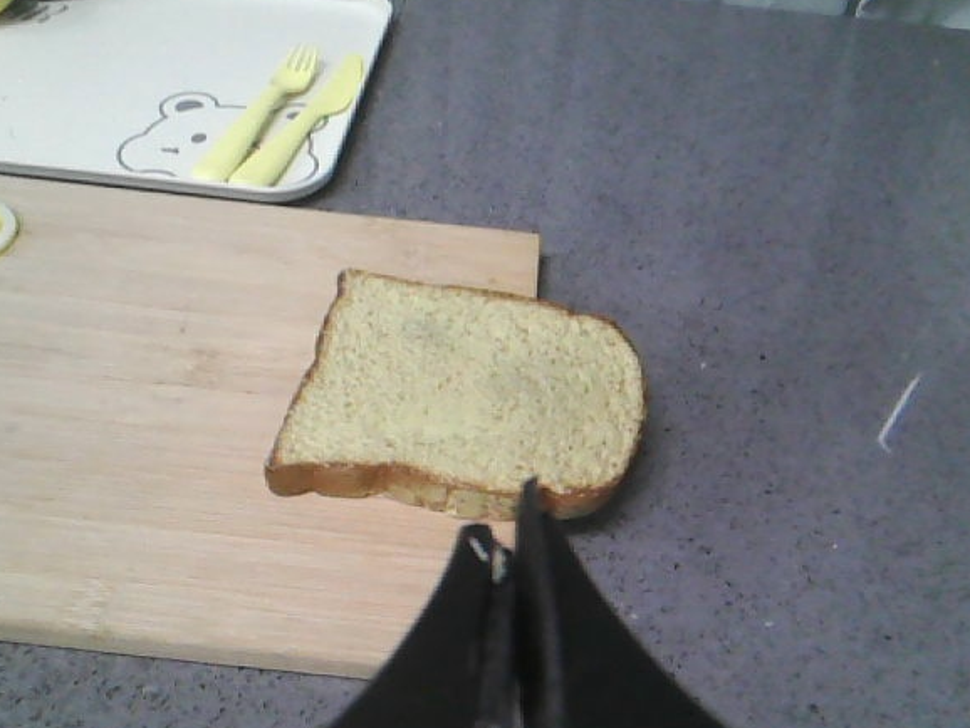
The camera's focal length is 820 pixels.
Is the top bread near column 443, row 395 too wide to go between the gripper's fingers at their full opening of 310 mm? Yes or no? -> no
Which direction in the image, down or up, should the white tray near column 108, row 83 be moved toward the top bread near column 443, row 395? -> down
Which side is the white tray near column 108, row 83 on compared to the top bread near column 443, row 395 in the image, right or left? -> left
